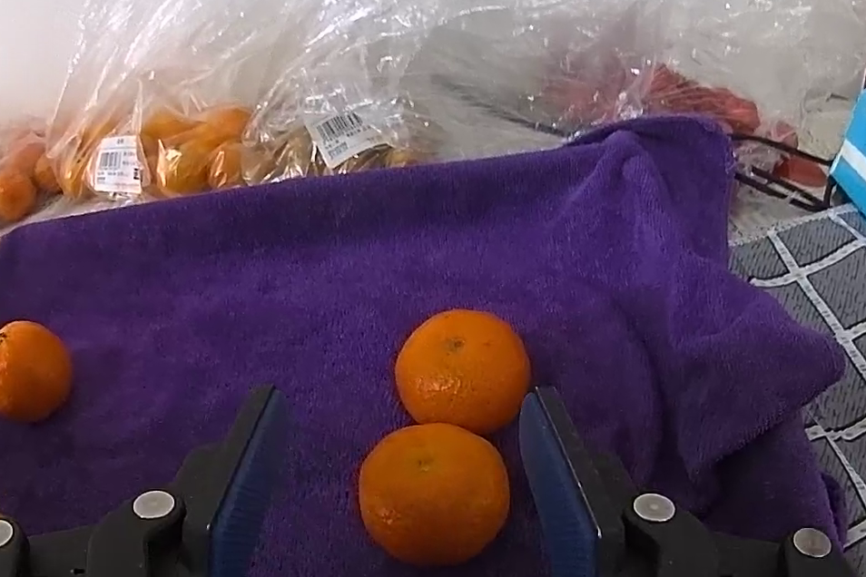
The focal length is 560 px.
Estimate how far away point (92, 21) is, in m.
0.306
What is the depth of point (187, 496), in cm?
7.6
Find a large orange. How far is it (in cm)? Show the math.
Position in the image: (461, 369)
Edges: (397, 357), (529, 381)
Span in pixels = √((529 − 397)² + (381 − 357)²) = 134 px
Physical span ≈ 4.1 cm
Depth = focal length × physical span ÷ span in pixels = 560 × 4.1 ÷ 134 = 17.1 cm
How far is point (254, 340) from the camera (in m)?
0.217
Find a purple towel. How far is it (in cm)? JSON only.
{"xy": [300, 288], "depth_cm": 24.0}
